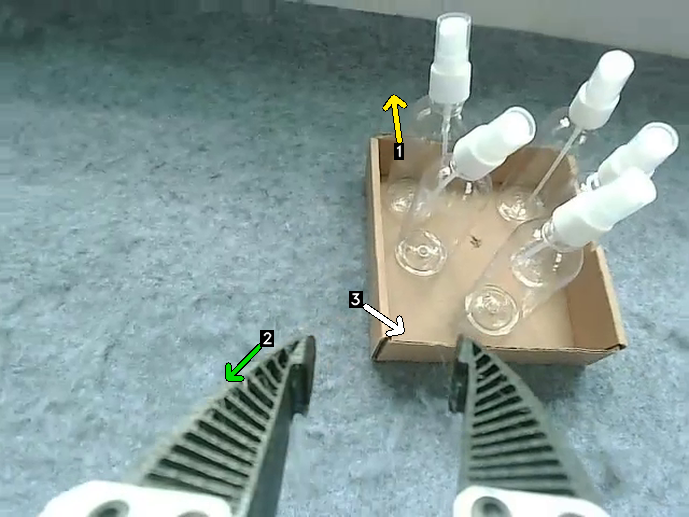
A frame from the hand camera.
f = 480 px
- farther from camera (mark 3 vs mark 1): mark 1
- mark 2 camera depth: 12 inches
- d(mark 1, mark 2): 11 inches
